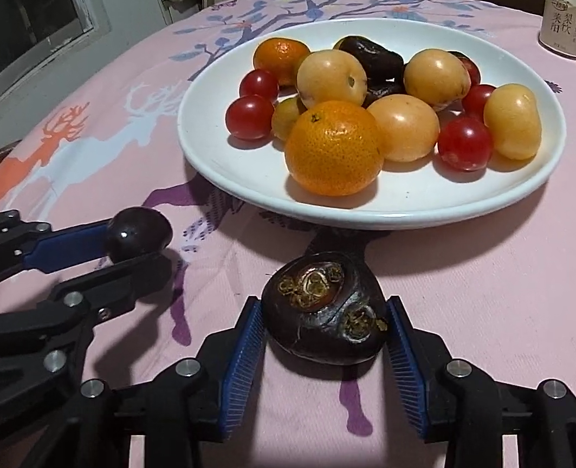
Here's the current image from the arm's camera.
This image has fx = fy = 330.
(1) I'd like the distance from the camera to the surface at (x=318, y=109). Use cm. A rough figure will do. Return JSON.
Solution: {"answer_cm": 14}
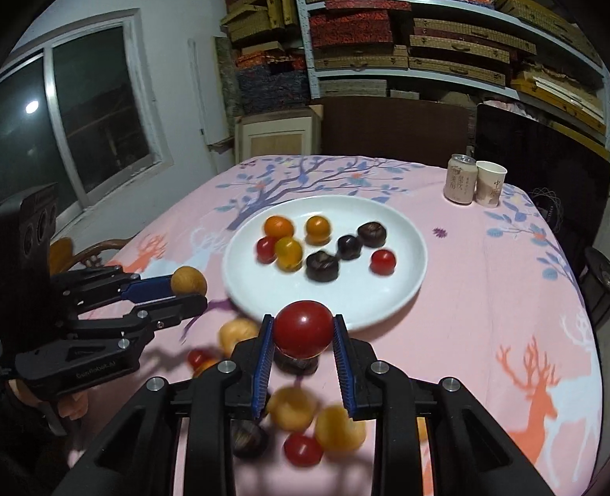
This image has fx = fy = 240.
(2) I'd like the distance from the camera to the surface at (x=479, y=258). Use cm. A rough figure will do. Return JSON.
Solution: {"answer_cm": 29}
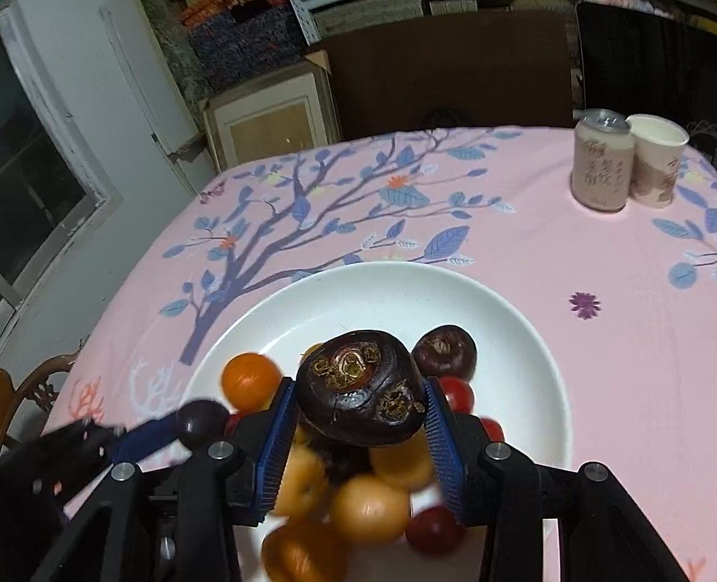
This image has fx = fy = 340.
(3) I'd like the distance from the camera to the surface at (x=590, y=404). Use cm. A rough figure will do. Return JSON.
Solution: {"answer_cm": 17}
